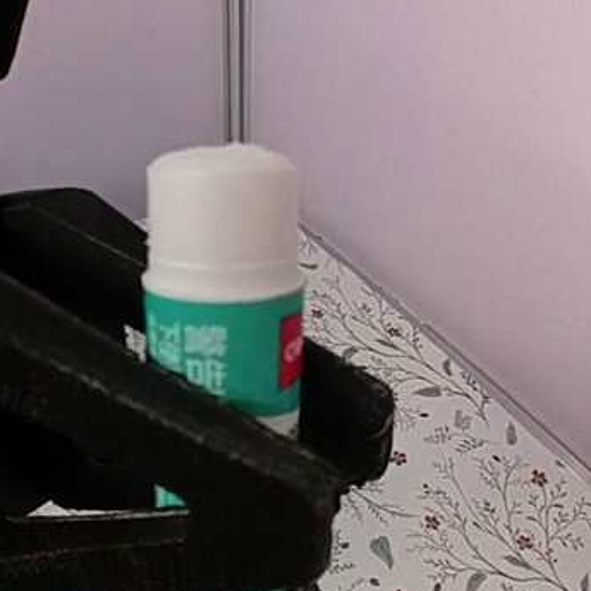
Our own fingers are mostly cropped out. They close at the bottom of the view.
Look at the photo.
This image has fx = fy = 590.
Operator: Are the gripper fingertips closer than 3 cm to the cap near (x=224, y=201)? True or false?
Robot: False
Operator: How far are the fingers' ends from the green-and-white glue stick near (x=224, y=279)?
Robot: That's about 6.2 cm.
